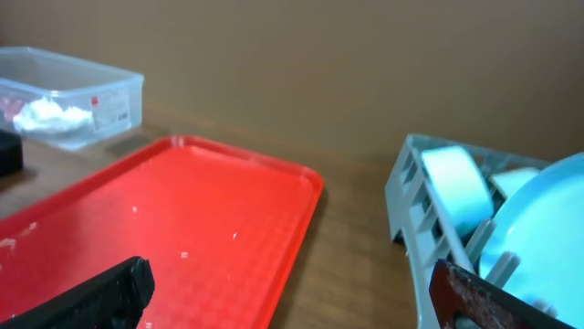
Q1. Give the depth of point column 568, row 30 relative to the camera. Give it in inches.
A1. 17.6 in.

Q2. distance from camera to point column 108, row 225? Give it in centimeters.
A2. 34.5 cm.

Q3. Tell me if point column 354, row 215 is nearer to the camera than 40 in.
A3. Yes.

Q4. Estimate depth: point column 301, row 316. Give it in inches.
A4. 11.2 in.

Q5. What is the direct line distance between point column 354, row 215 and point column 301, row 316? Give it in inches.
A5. 7.7 in.

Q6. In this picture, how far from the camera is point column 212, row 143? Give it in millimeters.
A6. 548 mm.

